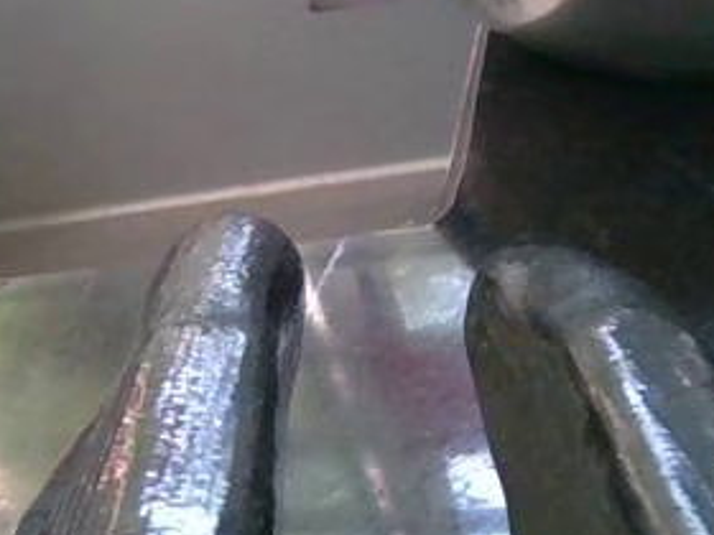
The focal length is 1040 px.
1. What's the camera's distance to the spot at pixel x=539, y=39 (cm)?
17.8 centimetres
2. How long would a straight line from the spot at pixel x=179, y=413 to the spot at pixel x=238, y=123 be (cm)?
56.6 centimetres
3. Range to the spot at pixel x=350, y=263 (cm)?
16.9 centimetres
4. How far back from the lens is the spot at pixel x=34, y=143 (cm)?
66.0 centimetres
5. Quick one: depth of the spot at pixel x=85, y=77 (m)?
0.620 metres
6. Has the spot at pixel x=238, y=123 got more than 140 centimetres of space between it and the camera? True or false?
false
